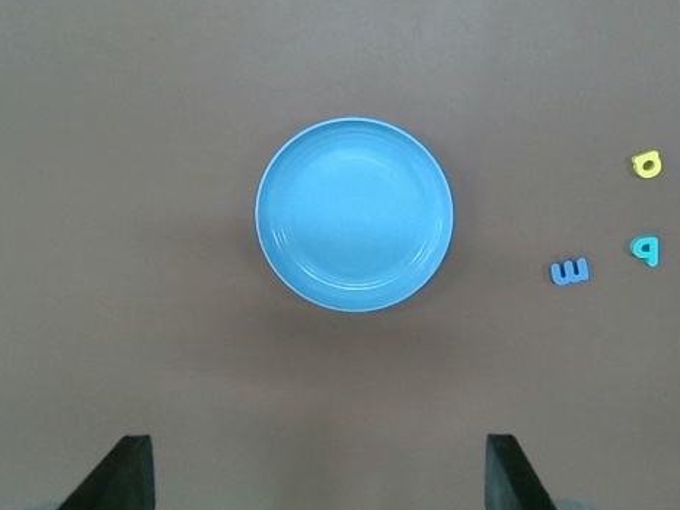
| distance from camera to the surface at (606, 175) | 55.9 centimeters. |
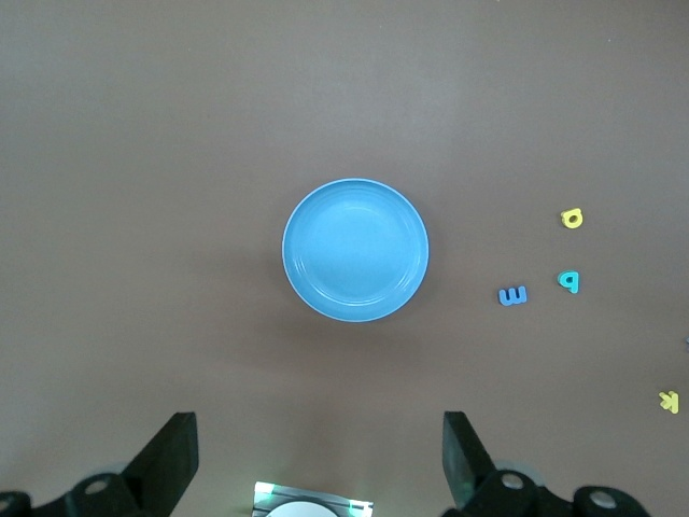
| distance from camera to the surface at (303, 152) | 56.5 centimeters. |
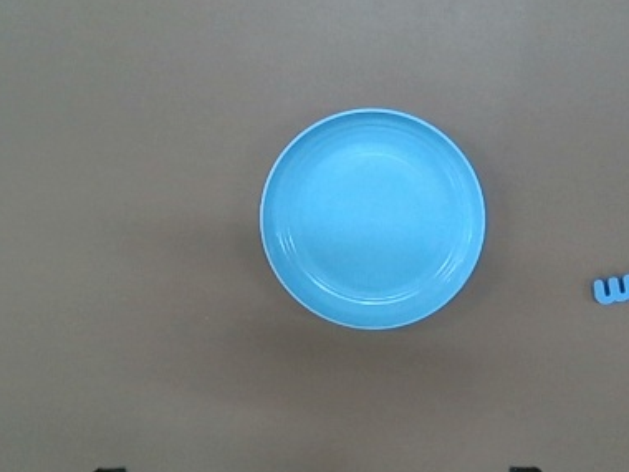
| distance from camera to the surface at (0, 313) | 65.3 centimeters. |
